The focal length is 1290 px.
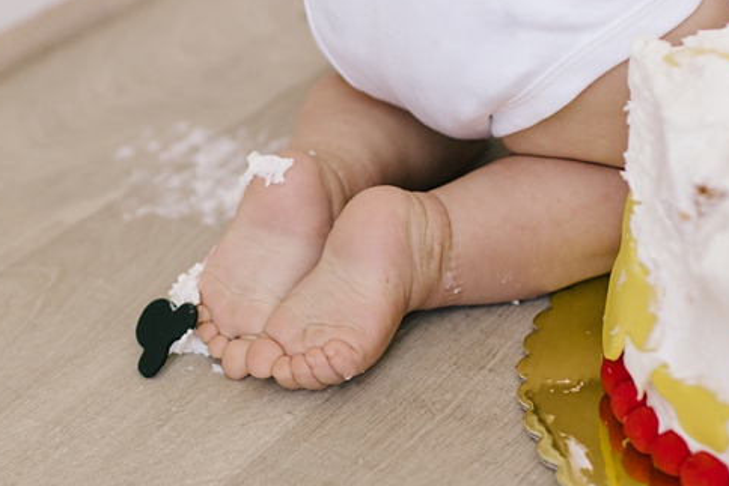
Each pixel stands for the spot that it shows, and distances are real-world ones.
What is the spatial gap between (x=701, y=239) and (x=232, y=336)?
12.6 inches

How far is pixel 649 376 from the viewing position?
0.70m

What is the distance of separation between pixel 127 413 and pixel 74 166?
1.13 ft

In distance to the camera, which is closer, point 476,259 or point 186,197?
point 476,259

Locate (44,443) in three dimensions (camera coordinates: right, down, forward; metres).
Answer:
(-0.20, 0.12, 0.79)

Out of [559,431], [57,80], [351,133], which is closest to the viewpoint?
[559,431]

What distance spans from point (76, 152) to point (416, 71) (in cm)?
42

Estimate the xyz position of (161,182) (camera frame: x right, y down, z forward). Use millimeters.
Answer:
(-164, -49, 1044)

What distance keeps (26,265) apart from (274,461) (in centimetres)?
31

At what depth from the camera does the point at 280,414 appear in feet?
2.58

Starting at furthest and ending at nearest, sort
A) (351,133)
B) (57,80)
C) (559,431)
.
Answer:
1. (57,80)
2. (351,133)
3. (559,431)

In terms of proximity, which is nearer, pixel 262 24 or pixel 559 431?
pixel 559 431

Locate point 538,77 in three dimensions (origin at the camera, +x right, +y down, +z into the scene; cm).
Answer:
(10, -10, 77)

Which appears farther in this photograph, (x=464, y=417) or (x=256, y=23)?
(x=256, y=23)

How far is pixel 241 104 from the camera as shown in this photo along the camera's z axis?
1.13 metres

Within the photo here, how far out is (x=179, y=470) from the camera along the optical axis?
0.76m

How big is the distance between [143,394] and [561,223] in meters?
0.29

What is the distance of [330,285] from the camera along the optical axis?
0.79 m

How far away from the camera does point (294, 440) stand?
2.51 feet

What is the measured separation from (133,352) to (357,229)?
182 mm

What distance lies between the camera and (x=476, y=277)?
827 millimetres

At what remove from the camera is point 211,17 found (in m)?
1.29

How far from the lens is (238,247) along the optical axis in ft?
2.77
